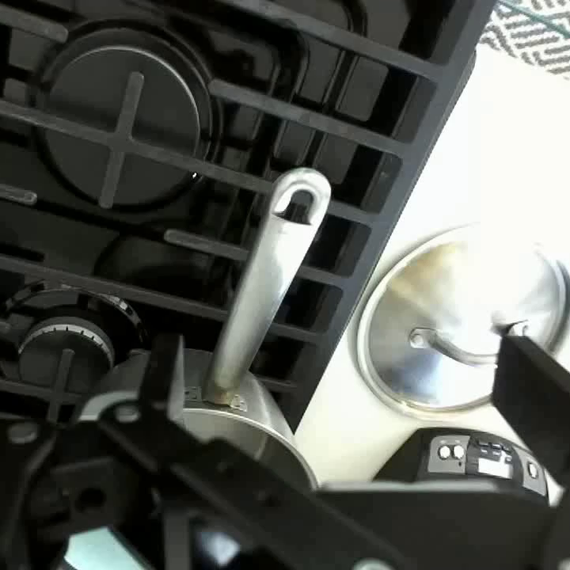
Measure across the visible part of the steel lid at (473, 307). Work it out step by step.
Real span ≈ 17.5 cm
Opposite edges: (370, 385), (545, 253)
Span in pixels = √((545 − 370)² + (385 − 253)²) = 219 px
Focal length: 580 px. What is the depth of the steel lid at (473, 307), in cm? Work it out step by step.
Depth = focal length × real span / span in pixels = 580 × 17.5 / 219 = 46.3 cm
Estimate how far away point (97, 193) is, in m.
0.411
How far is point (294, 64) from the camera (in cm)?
39.0
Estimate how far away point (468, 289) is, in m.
0.464
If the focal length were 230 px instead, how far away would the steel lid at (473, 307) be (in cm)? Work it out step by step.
Depth = focal length × real span / span in pixels = 230 × 17.5 / 219 = 18.4 cm
